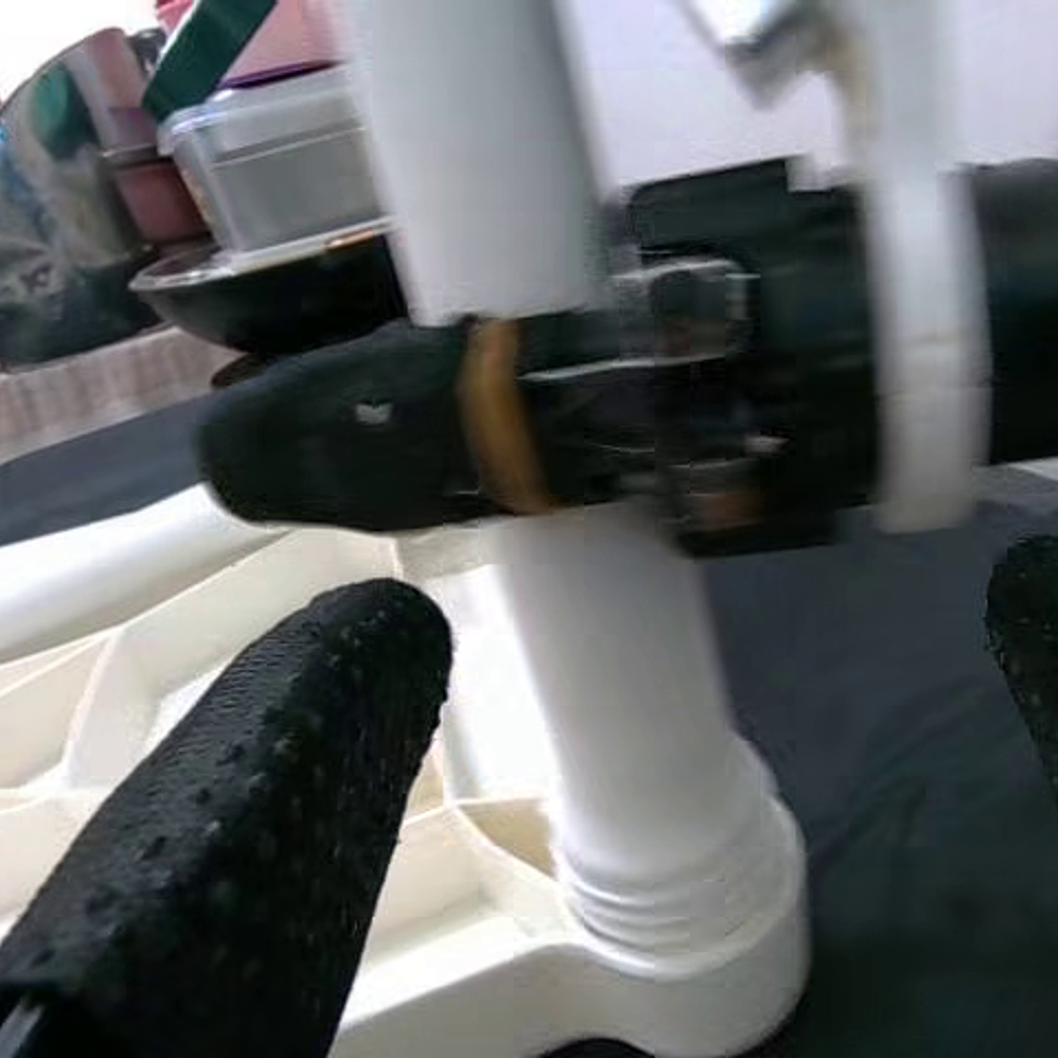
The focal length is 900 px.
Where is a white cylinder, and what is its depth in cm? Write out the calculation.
Pixel: (466, 98)
Opposite edges: (375, 174), (580, 128)
Apparent size = √((580 - 375)² + (174 - 128)²) = 210 px
Physical size ≈ 3.1 cm
Depth = focal length × physical size / apparent size = 900 × 3.1 / 210 = 13.3 cm
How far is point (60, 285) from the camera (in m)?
1.023
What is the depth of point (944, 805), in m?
0.230
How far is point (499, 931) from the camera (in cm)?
21.9
